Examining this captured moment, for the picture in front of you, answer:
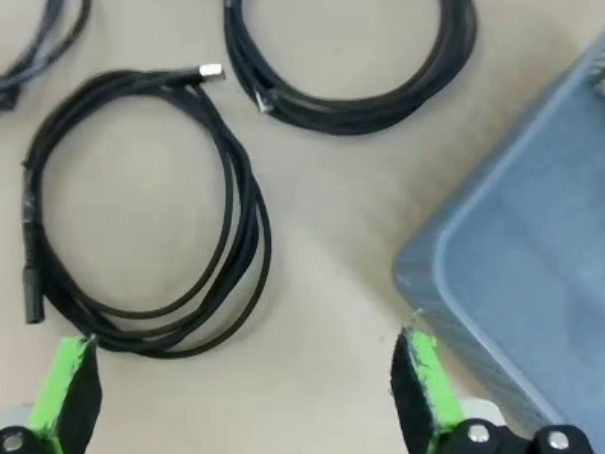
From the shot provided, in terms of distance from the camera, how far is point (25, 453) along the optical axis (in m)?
0.09

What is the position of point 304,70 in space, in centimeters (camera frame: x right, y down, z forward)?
(0.2, -9.9, 34.2)

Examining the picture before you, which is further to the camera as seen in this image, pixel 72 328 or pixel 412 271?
pixel 72 328

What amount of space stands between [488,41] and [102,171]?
0.894ft

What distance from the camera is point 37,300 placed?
0.955 ft

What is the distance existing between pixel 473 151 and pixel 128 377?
0.26 meters

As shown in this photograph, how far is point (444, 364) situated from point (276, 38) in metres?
0.23

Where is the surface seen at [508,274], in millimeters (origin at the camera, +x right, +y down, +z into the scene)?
(131, 31, 334)

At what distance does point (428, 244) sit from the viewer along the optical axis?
0.24 metres

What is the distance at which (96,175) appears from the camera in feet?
1.07

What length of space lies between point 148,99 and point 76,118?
0.155 ft

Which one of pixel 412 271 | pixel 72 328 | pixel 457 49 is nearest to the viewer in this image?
pixel 412 271

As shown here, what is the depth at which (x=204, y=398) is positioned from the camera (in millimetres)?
319

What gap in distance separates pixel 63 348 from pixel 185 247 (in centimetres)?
19.2

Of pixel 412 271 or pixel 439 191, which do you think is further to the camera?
pixel 439 191

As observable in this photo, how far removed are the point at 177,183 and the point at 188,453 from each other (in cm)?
16.8

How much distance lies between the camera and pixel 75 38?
31.6 cm

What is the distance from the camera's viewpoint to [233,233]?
329 millimetres

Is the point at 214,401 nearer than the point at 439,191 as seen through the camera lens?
Yes

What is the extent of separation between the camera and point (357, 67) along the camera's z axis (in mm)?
345

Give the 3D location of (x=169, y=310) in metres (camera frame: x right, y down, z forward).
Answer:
(-0.076, 0.048, 0.308)

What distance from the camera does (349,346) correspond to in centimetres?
32.8

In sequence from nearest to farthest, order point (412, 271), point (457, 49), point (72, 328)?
point (412, 271) → point (72, 328) → point (457, 49)
